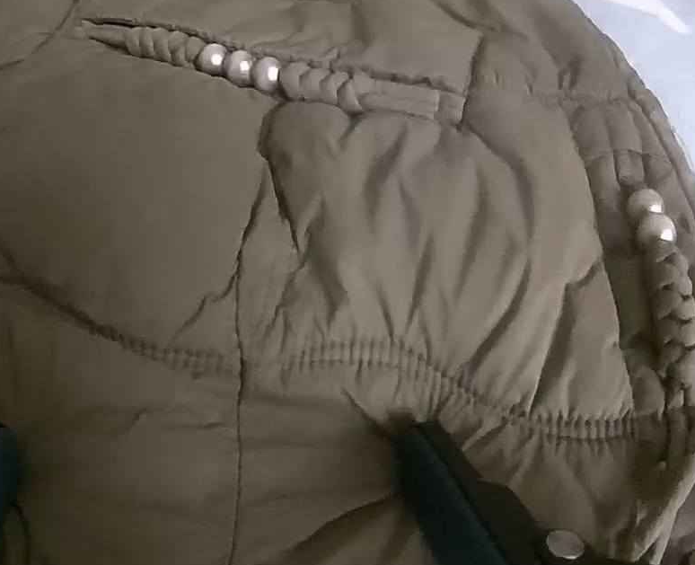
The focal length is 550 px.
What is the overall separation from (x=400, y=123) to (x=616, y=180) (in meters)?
0.06

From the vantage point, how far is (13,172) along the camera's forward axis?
4.84 inches

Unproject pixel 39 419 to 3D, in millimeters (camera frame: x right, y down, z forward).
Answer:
(-60, 28, 95)

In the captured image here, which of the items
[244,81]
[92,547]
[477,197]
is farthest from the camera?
[244,81]

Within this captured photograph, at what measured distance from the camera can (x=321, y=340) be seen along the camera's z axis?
11.4 cm

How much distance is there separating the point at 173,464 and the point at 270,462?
1.8cm

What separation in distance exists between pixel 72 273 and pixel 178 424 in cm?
4.3

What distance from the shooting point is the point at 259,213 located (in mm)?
126

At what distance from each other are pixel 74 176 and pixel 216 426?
7.3cm

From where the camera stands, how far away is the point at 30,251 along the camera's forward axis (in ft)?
0.37

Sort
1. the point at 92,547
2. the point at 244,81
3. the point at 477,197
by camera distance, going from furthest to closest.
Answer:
1. the point at 244,81
2. the point at 477,197
3. the point at 92,547

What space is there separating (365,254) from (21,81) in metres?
0.12

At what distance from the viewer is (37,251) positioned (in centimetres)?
11.2

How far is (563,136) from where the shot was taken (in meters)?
0.15

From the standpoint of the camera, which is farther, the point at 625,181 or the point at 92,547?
the point at 625,181

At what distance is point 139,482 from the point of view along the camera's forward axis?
0.305 ft

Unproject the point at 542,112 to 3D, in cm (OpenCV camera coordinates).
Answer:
(6.0, -4.8, 15.1)

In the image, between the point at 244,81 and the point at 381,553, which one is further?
the point at 244,81

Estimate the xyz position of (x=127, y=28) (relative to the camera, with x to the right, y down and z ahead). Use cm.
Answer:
(-7.2, -8.9, 16.5)

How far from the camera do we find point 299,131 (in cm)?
14.2

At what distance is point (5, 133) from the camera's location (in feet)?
0.43

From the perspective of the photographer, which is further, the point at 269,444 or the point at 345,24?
the point at 345,24

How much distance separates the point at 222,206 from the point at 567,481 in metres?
0.10
